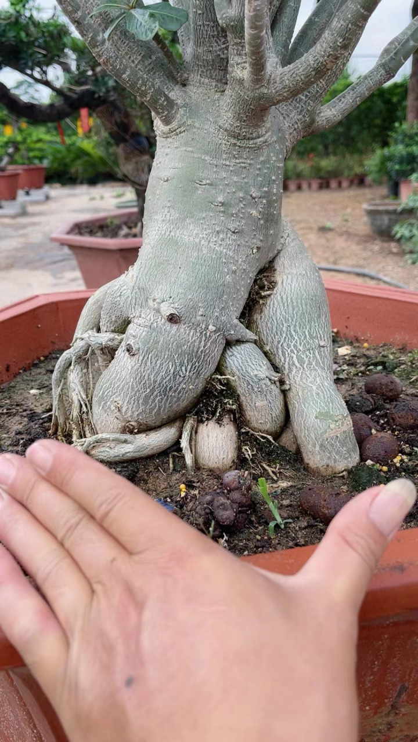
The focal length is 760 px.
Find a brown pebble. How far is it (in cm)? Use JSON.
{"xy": [323, 501], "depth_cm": 67.0}
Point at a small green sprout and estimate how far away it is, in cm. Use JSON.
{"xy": [272, 508], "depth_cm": 66.6}
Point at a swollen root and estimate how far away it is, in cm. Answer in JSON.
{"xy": [130, 444], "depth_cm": 72.6}
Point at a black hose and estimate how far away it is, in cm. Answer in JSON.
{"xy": [363, 273], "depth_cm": 169.1}
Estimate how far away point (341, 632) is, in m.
0.492
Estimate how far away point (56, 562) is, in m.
0.519
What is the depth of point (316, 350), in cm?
75.6
